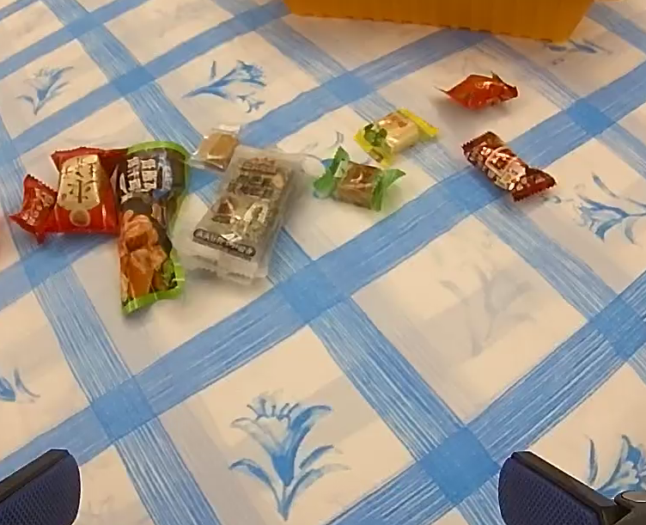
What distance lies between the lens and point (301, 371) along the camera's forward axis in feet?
1.015

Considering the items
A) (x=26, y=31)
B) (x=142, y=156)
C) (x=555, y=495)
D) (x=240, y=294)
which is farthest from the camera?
(x=26, y=31)

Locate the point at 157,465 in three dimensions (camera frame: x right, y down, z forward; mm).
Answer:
(-78, 96, 287)

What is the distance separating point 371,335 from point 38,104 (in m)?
0.328

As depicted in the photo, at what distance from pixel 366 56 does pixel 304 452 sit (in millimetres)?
288

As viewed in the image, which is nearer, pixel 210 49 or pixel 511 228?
pixel 511 228

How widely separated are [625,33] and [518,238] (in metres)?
0.241

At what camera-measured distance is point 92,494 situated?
280 millimetres

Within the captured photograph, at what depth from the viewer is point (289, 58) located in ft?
1.483

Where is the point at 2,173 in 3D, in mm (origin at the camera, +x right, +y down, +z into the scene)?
(-227, -67, 416)

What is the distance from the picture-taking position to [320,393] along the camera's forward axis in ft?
0.990

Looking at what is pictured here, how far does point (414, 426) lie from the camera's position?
0.943 feet

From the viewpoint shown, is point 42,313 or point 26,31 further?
point 26,31

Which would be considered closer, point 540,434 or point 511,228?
point 540,434

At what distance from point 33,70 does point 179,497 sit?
0.389m

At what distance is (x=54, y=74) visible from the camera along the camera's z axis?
0.479 m

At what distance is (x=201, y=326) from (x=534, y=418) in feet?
0.569

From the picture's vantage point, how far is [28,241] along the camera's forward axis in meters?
0.376

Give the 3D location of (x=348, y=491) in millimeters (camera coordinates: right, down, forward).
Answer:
(12, 101, 273)

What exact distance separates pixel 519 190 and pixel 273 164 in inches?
5.48

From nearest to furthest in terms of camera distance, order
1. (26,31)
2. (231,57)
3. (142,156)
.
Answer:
(142,156)
(231,57)
(26,31)

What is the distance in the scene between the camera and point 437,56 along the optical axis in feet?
1.445

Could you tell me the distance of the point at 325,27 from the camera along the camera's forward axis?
1.551 ft
